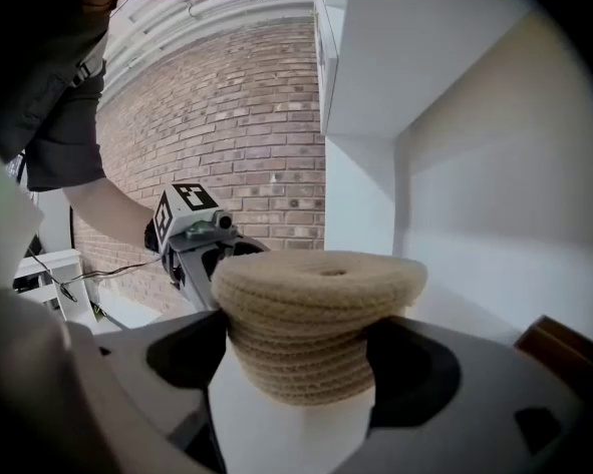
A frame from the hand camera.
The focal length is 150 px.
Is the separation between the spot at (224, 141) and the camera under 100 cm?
yes
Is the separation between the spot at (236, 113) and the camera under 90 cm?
yes
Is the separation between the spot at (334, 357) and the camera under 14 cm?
yes
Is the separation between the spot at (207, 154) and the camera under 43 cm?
no
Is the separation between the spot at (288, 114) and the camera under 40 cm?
no
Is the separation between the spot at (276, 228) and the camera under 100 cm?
yes
